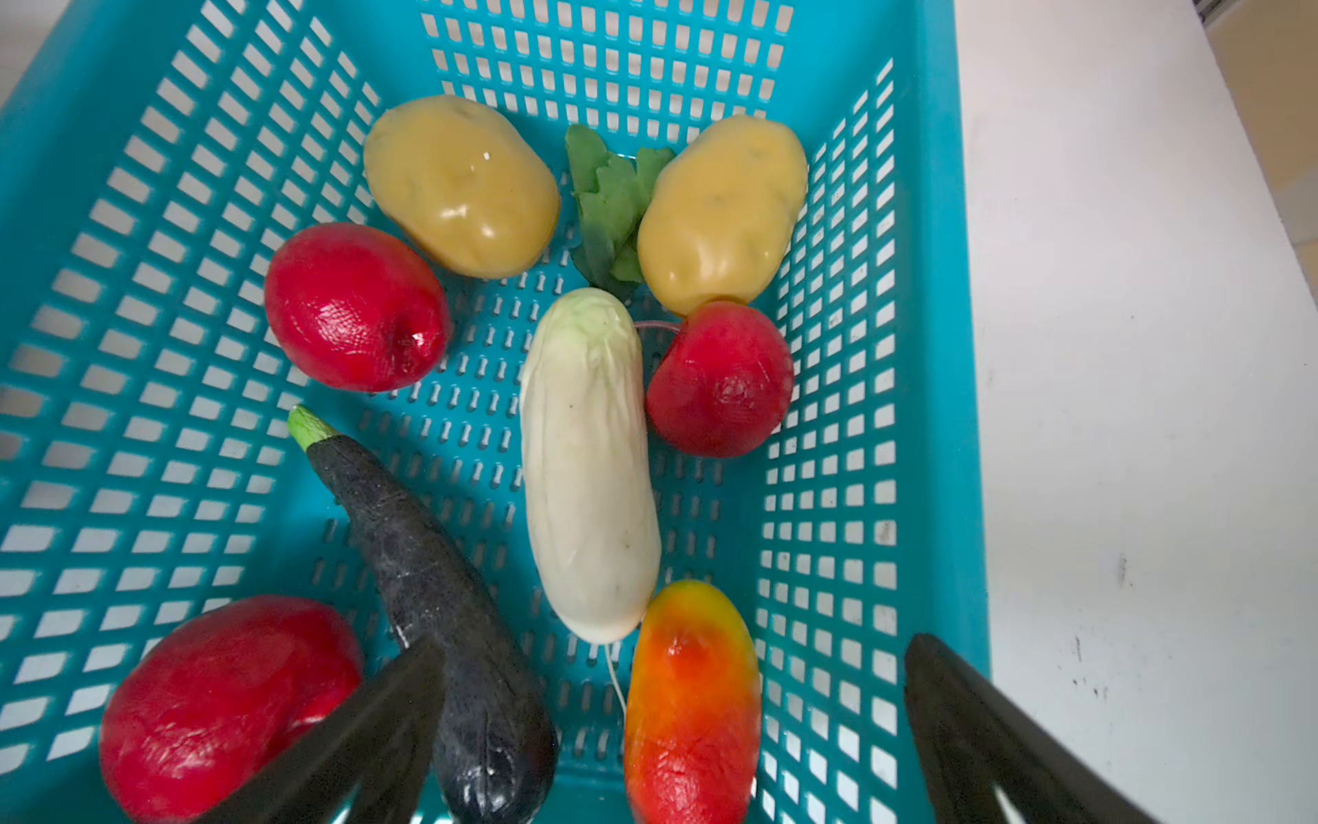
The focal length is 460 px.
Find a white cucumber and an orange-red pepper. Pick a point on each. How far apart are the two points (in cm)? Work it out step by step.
White cucumber: pixel (588, 464), depth ~ 16.3 cm
Orange-red pepper: pixel (692, 705), depth ~ 15.0 cm
Difference across the image ~ 8.0 cm
Depth difference = 16.3 - 15.0 = 1.3 cm
Straight-line distance = sqrt(difference across the image**2 + depth difference**2) = sqrt(8.0**2 + 1.3**2) = 8.1 cm
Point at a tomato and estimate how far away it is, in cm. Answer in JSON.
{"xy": [357, 306], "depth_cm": 16.5}
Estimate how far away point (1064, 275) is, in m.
0.26
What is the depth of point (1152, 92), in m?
0.31
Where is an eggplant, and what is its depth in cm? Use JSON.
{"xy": [428, 570], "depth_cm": 16.8}
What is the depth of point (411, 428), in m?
0.21
